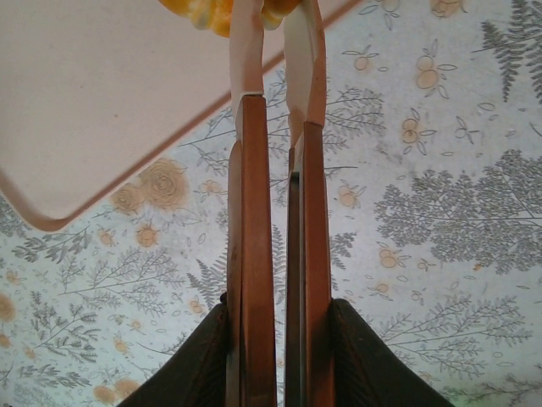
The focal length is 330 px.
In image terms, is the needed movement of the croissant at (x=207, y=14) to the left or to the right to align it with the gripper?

Right

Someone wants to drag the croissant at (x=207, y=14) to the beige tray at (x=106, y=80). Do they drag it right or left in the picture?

Left

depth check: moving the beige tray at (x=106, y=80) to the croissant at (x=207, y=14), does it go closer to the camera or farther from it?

Closer

